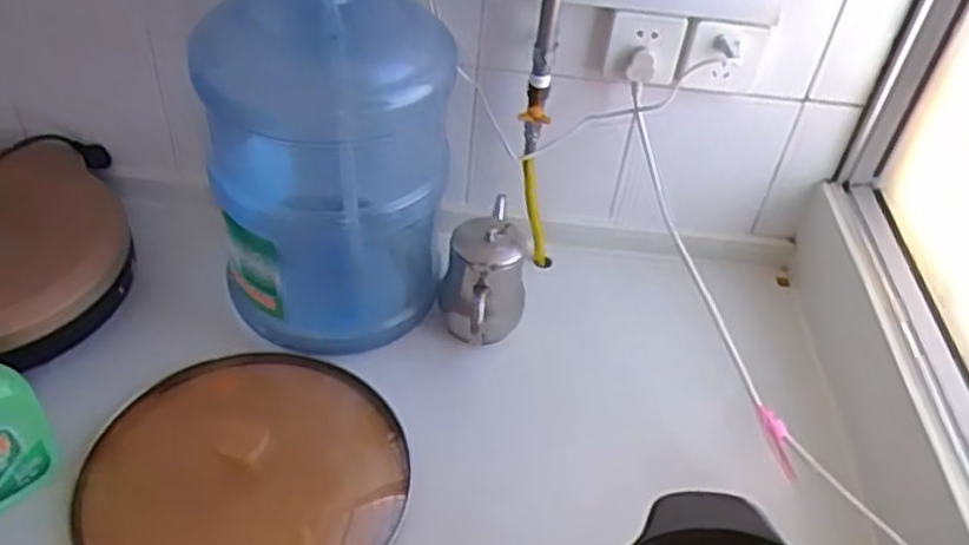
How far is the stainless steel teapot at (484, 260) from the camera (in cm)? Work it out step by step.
Edges: (497, 195), (490, 345)
True span ≈ 17.6 cm
Span in the image = √((497 − 490)² + (345 − 195)²) = 150 px
Focal length ≈ 800 px
Distance from the camera = focal length × true span / span in the image = 800 × 17.6 / 150 = 93.9 cm
